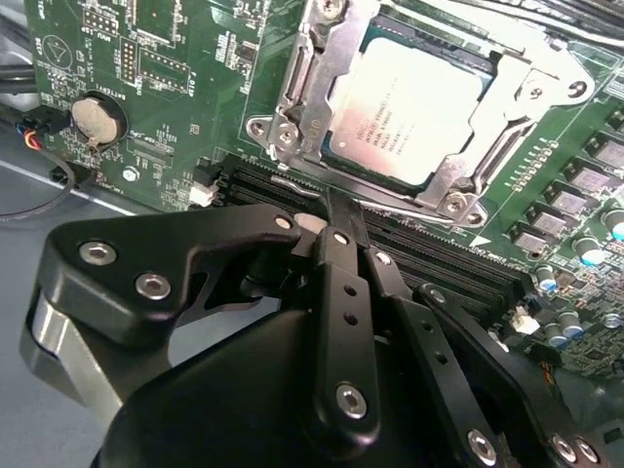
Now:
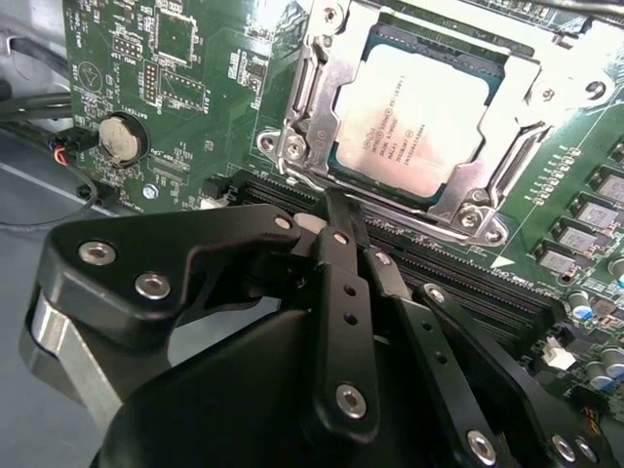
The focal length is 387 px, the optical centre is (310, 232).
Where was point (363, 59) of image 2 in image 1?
[360, 51]
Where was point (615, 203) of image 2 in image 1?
[583, 190]
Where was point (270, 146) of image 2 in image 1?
[260, 131]
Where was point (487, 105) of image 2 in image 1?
[479, 101]
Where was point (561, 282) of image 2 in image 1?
[530, 258]
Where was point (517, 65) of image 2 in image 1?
[510, 64]
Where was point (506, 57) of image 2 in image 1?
[500, 55]
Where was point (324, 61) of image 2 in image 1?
[320, 50]
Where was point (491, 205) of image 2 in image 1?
[475, 192]
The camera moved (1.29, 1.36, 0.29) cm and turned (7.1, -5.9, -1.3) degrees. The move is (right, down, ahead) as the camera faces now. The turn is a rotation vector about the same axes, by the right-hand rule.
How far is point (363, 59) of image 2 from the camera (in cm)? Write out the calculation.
Match in image 1: (360, 51)
Lens distortion: small
With the camera's turn undone = (360, 51) rotated by (-7.1, 5.9, 1.3) degrees = (401, 105)
Disparity in y = 105 − 59 = 46 px
Pixels from centre = 105 − 232 = -127 px
Depth = (focal length × move down − pixels from centre × move ahead) / disparity = (387 × 1.36 − (-127) × 0.29) / 46 = (526.32 − (-36.83)) / 46 = 563.15 / 46 = 12.2 cm
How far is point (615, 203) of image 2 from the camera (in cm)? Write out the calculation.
Match in image 1: (583, 190)
Lens distortion: small
With the camera's turn undone = (583, 190) rotated by (-7.1, 5.9, 1.3) degrees = (646, 244)
Disparity in y = 244 − 203 = 41 px
Pixels from centre = 244 − 232 = 12 px
Depth = (focal length × move down − pixels from centre × move ahead) / disparity = (387 × 1.36 − 12 × 0.29) / 41 = (526.32 − 3.48) / 41 = 522.84 / 41 = 12.8 cm
